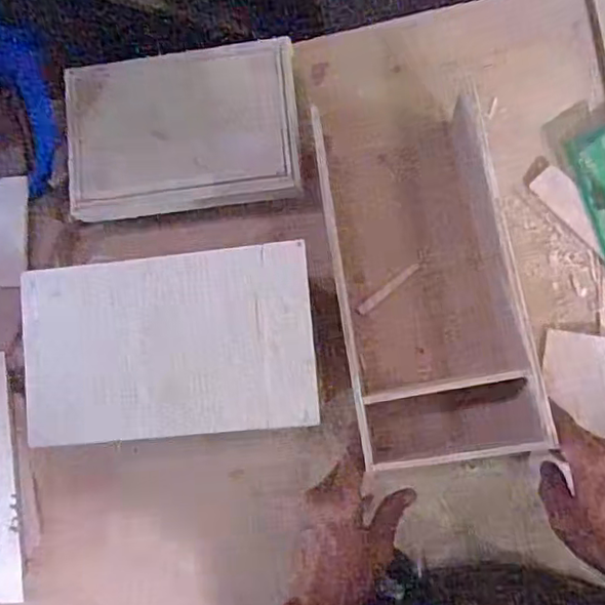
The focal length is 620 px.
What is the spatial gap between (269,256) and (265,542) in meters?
0.286

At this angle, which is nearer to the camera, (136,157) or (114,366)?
(114,366)

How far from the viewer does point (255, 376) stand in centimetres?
46.1

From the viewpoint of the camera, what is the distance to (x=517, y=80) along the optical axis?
1.933ft

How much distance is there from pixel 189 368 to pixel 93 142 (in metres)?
0.243

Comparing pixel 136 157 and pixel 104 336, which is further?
pixel 136 157

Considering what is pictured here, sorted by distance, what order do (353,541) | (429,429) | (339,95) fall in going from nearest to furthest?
(353,541) → (429,429) → (339,95)

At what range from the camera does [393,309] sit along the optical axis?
22.88 inches

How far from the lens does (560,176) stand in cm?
56.0

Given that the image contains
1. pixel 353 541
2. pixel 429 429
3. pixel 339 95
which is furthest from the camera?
pixel 339 95

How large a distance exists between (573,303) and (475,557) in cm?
24.4

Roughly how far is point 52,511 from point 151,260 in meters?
0.287

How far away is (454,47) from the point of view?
0.595 meters

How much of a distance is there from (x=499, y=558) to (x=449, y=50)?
1.543 ft

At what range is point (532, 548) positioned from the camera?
53.8 cm

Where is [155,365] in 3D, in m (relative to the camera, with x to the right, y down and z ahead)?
(-0.113, 0.048, 0.474)

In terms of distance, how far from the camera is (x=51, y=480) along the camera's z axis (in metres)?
0.594

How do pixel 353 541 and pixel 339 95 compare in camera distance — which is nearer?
pixel 353 541

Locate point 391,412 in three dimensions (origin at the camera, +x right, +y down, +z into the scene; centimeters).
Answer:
(8.0, 9.9, 55.6)

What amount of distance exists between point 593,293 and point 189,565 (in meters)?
0.452

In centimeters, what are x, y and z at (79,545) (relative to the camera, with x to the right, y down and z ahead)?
(-21.4, 23.2, 59.4)

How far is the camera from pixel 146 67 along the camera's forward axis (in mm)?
560

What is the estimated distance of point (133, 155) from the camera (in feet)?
1.886
